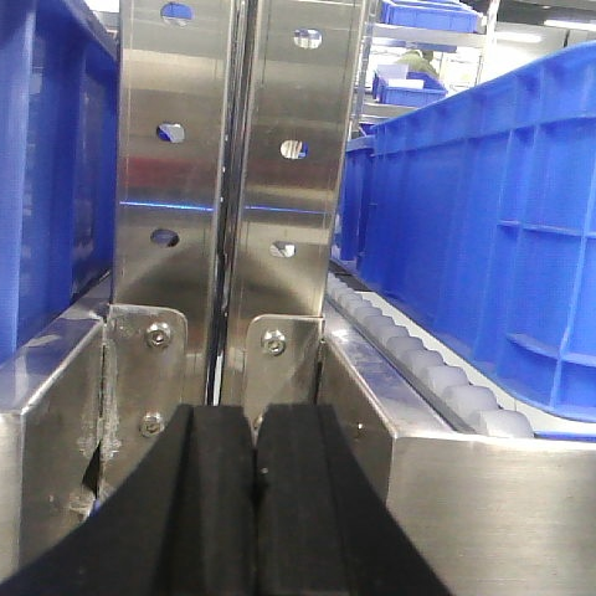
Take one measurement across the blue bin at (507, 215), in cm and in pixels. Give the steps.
Physical span ≈ 15.5 cm
Endpoints: (507, 75), (507, 388)
Apparent span = 388 − 75 = 313 px
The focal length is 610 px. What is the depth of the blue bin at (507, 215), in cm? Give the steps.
Distance from the camera = focal length × physical span ÷ apparent span = 610 × 15.5 ÷ 313 = 30.2 cm
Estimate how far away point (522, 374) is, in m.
0.286
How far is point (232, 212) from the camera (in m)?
0.287
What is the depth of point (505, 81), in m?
0.315
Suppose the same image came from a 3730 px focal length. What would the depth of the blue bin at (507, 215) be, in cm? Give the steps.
Distance from the camera = focal length × physical span ÷ apparent span = 3730 × 15.5 ÷ 313 = 184.7 cm
